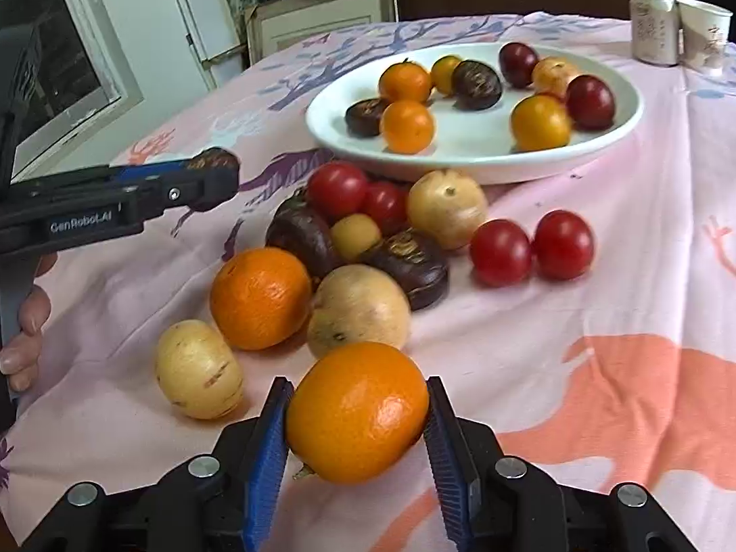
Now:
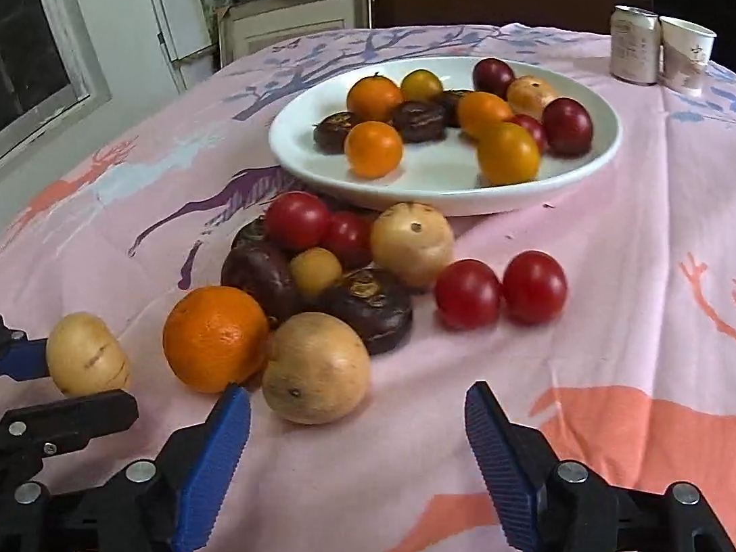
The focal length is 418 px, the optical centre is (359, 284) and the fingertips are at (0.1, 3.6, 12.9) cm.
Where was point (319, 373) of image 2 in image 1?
[362, 317]
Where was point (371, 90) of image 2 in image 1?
[402, 75]
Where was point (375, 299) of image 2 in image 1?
[413, 256]
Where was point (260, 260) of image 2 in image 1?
[303, 223]
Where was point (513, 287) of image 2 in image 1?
[544, 243]
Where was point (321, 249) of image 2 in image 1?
[361, 215]
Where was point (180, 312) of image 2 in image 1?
[226, 273]
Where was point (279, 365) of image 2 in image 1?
[324, 311]
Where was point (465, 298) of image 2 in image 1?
[498, 255]
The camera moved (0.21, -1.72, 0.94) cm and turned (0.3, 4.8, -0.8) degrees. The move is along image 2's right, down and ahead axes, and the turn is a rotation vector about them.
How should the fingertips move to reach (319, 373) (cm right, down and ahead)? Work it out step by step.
Same point in image 1: (362, 317)
Lens distortion: small
With the camera's turn undone = (362, 317) rotated by (-0.3, -4.8, 0.8) degrees = (326, 319)
Disparity in y = 319 - 373 = -54 px
Pixels from centre = 319 - 284 = 35 px
Depth = (focal length · move down - pixels from centre · move ahead) / disparity = (418 · (-1.72) - 35 · 0.94) / (-54) = (-718.96 - 32.9) / (-54) = -751.86 / (-54) = 13.9 cm
Right of the camera = (x - centre x) · depth / focal length = (319 - 359) · 13.9 / 418 = -1.3 cm
Down from the camera = (y - centre y) · depth / focal length = (373 - 284) · 13.9 / 418 = 3.0 cm
Offset = (right, down, depth) - fingertips = (-1.3, 3.0, 13.9) - (0.1, 3.6, 12.9) = (-1.4, -0.6, 1.0) cm
Is that point where the fingertips would close? maybe
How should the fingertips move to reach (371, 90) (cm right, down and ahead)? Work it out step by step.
Same point in image 1: (402, 75)
Lens distortion: too large to triangulate
Depth by eye ≈ 30.5 cm
Right of the camera ≈ 1.0 cm
Down from the camera ≈ -15.3 cm
Offset = (right, down, depth) - fingertips = (1.0, -15.3, 30.5) - (0.1, 3.6, 12.9) = (0.9, -18.9, 17.6) cm
Is that point where the fingertips would close? no
